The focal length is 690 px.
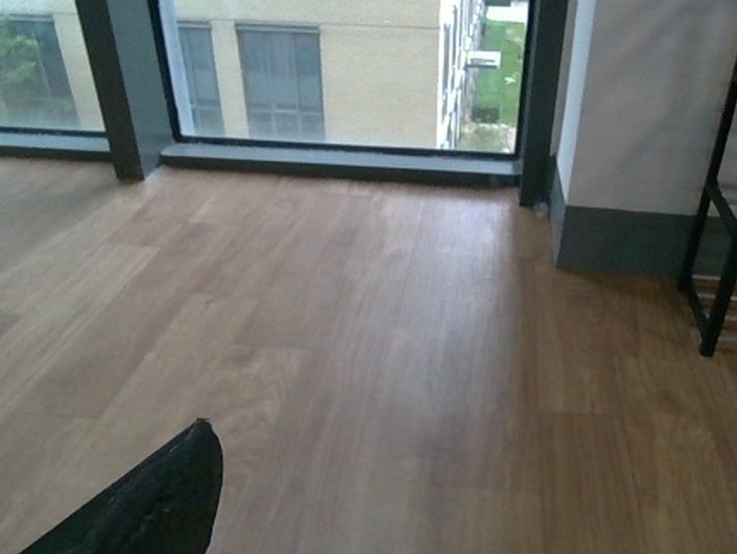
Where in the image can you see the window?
[314, 19]

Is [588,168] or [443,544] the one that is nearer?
[443,544]

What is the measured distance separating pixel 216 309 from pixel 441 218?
48.8cm

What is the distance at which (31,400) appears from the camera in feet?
2.962

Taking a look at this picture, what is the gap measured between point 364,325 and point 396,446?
0.848 feet

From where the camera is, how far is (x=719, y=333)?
90.2 cm

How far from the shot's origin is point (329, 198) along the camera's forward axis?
4.715 ft

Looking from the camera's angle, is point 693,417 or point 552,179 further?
point 552,179

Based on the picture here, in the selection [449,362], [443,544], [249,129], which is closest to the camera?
[443,544]

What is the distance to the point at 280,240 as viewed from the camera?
1.273 meters

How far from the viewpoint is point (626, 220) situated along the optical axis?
110.4 centimetres

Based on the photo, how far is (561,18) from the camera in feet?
4.015

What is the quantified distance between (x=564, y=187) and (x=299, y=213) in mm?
523

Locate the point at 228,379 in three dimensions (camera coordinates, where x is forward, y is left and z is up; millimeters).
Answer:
(919, 183, -136)

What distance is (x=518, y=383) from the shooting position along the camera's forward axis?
87.6cm

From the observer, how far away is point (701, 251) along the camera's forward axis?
1.092 meters

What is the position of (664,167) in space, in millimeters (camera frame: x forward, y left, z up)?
(1048, -467, 174)

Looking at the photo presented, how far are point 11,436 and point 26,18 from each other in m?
1.274
